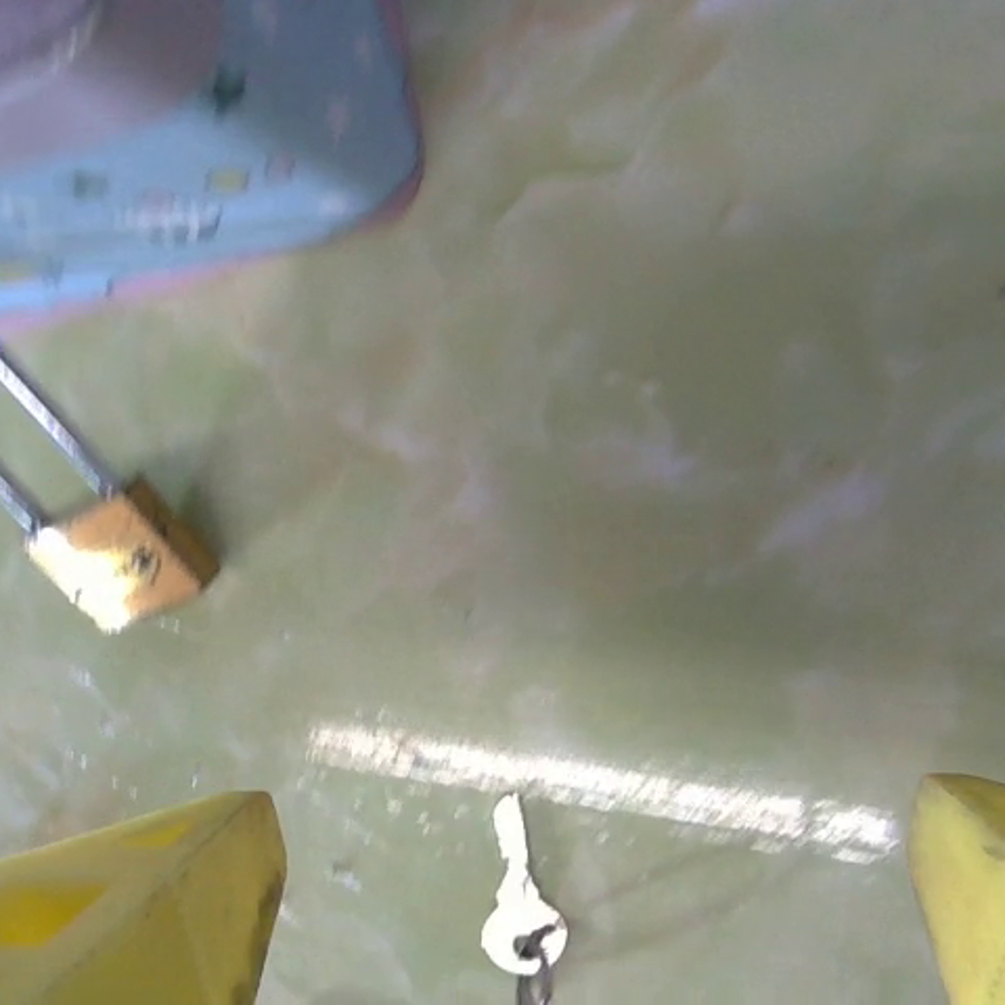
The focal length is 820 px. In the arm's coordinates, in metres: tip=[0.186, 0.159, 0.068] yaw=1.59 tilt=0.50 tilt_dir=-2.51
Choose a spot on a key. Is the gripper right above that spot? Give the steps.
Key: pixel (520, 924)
Going straight down, the gripper lands at: (687, 695)
Offset right in the picture ~ -0.034 m
Offset up in the picture ~ -0.047 m
Picture right, in the arm's axes = (cos(yaw), sin(yaw)) = (cos(1.59), sin(1.59)) = (-0.019, 1.000)
Picture up, in the arm's axes = (-sin(yaw), cos(yaw)) = (-1.000, -0.019)
Move = offset right * picture right + offset up * picture up = -0.034 * (-0.019, 1.000) + (-0.047) * (-1.000, -0.019) = (0.048, -0.033) m
New position = tip + move = (0.186, 0.159) + (0.048, -0.033) = (0.234, 0.126) m
Distance to move = sqrt(0.048**2 + (-0.033)**2) = 0.058 m
Lined up (within 0.02 m)? 0.058 >= 0.02, so no
